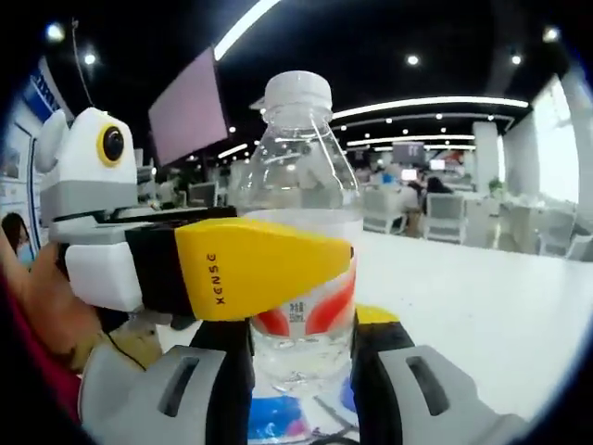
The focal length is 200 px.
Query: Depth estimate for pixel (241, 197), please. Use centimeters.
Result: About 7.4 centimeters
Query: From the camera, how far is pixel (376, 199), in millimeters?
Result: About 2403 millimeters
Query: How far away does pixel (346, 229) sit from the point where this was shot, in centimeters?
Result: About 7.0 centimeters
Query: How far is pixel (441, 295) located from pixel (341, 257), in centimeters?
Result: About 63.3 centimeters
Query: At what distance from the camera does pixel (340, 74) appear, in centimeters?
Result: About 262.2 centimeters
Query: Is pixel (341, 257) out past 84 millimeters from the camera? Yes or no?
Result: No
